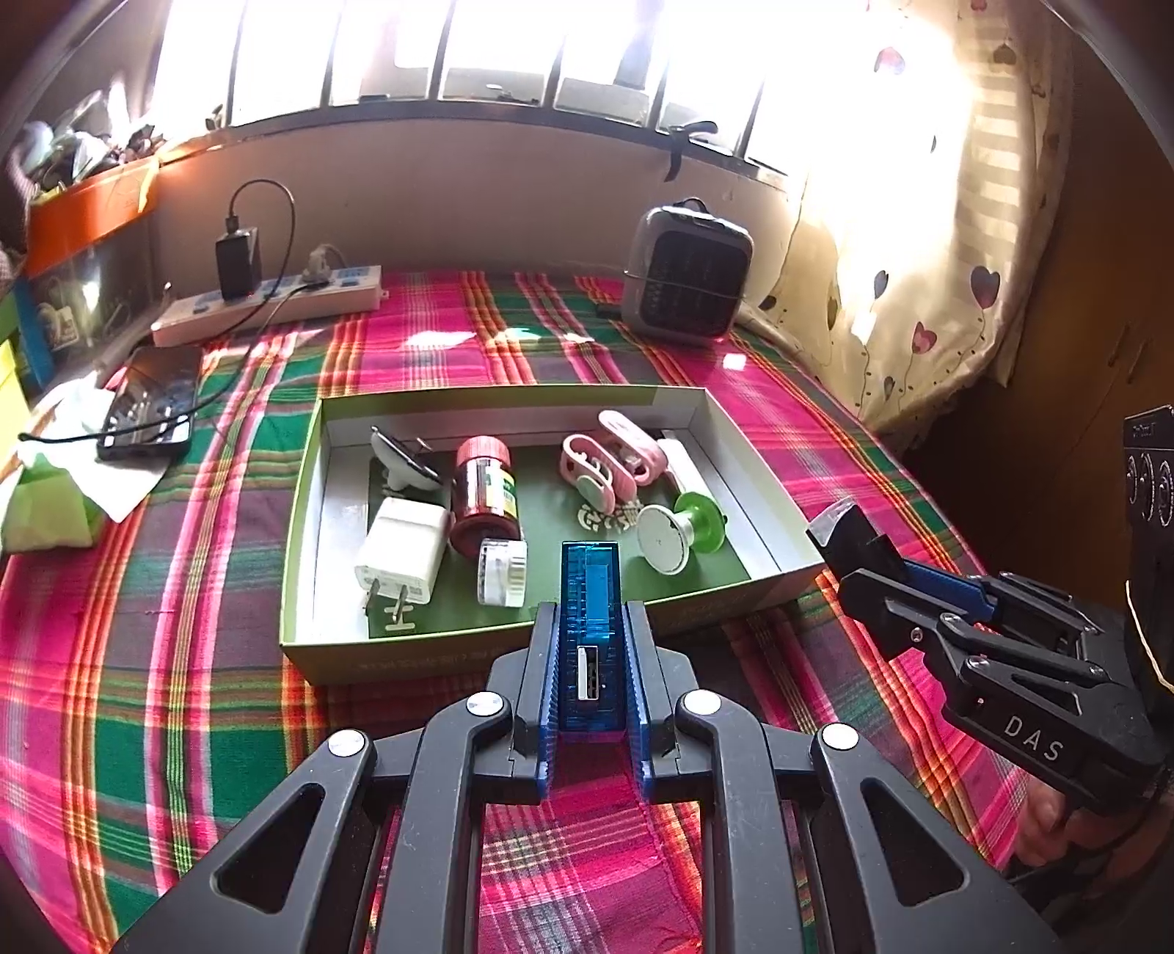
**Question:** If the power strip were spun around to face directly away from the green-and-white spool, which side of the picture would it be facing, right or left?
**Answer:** left

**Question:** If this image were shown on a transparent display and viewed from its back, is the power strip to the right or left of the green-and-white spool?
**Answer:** right

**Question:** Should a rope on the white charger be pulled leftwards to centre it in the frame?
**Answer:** no

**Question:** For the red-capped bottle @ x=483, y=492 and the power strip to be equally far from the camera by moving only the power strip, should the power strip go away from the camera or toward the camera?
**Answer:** toward the camera

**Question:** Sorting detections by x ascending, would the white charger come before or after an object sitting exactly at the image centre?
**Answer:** before

